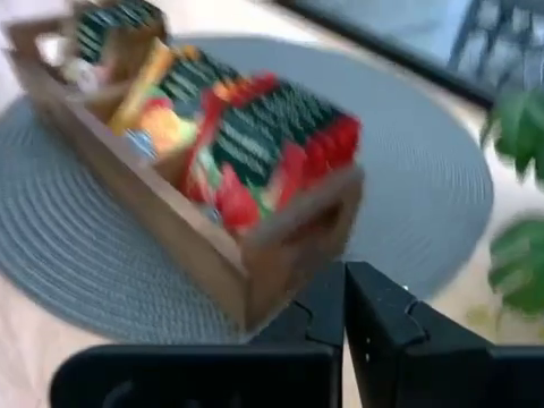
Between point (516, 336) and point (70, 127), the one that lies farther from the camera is point (70, 127).
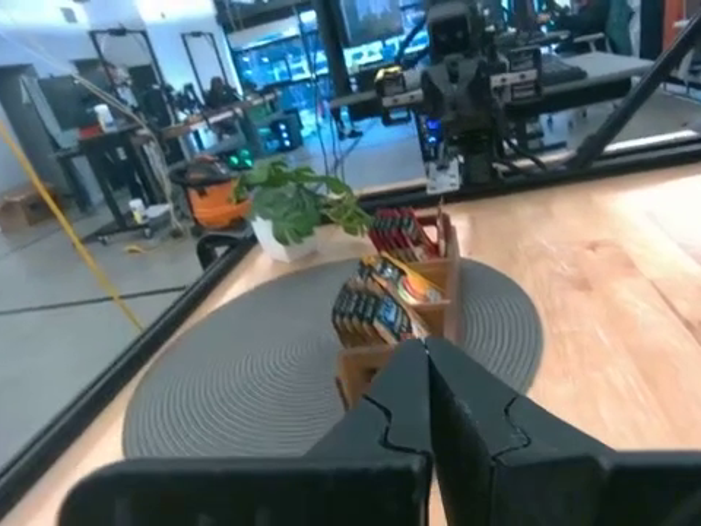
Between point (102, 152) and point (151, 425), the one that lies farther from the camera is point (102, 152).
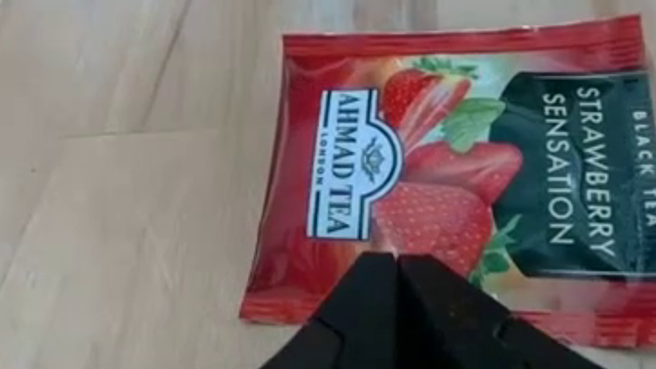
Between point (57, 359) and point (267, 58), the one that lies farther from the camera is point (267, 58).
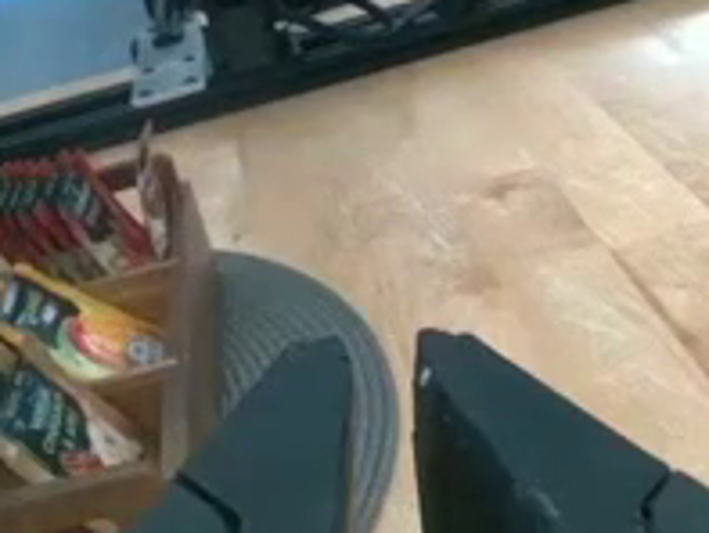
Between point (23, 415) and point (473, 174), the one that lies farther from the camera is point (473, 174).
